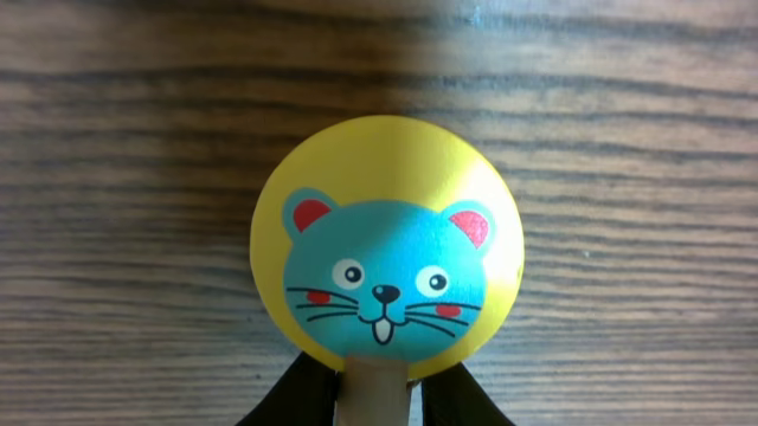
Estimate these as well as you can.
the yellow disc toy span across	4.8 centimetres
